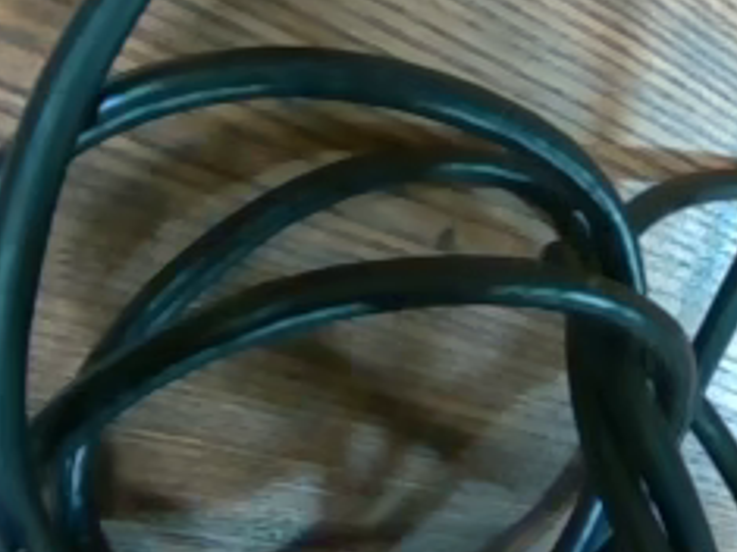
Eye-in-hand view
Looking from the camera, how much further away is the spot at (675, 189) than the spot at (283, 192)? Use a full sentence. The depth gap between the spot at (283, 192) and the farther spot at (675, 189) is 33 millimeters.
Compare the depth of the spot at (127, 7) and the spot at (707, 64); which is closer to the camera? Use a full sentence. Of the spot at (127, 7) and the spot at (707, 64), the camera is closer to the spot at (127, 7).
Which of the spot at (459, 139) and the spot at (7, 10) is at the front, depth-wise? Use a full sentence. In the comparison between the spot at (459, 139) and the spot at (7, 10), the closer to the camera is the spot at (7, 10).
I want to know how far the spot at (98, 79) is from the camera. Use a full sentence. The z-distance from the camera to the spot at (98, 79) is 108 millimeters.
